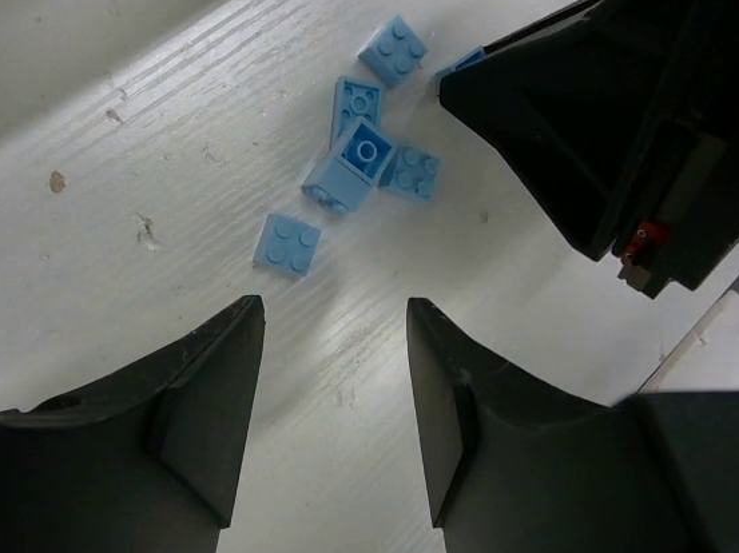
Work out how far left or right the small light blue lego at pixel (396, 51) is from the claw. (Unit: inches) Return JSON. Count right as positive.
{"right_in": 0.7}
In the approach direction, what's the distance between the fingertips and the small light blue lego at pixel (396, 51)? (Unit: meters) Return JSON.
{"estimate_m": 0.080}
